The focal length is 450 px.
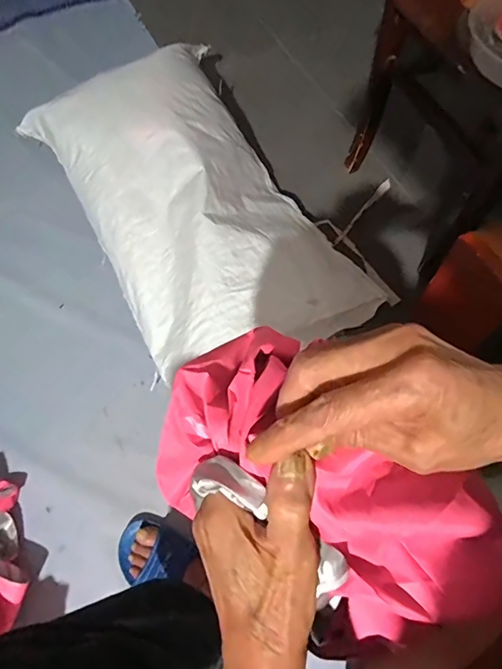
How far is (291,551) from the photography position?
0.238 m

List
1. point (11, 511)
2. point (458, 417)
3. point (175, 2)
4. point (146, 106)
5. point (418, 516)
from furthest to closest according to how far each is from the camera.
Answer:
point (175, 2)
point (146, 106)
point (11, 511)
point (418, 516)
point (458, 417)

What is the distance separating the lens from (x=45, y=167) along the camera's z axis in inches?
44.19

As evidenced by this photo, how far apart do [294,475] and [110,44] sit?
1.547 metres

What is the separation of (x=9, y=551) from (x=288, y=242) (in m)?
0.716

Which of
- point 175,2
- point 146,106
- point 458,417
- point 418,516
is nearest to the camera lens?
point 458,417

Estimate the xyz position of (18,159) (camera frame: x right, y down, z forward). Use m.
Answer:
(-0.580, -0.436, 1.132)

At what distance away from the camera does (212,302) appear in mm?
776

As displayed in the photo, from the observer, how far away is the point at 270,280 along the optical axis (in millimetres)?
783

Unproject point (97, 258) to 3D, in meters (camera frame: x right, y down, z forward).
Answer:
(-0.337, -0.166, 0.998)

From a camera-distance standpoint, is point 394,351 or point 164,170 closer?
point 394,351

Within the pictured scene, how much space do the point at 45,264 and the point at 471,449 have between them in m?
0.986

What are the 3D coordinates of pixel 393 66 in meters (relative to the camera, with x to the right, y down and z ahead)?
(0.269, -0.505, 0.858)

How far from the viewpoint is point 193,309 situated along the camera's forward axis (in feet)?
2.570

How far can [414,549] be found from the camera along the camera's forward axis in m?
0.334

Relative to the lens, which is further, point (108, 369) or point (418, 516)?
point (108, 369)

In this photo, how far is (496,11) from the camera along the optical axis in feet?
2.342

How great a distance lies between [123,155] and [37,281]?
33.8 centimetres

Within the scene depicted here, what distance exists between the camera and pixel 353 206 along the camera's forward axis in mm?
1175

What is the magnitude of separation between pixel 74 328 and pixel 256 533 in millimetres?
799

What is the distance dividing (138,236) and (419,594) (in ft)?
2.400

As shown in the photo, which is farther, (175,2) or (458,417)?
(175,2)

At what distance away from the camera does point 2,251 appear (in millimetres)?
1034
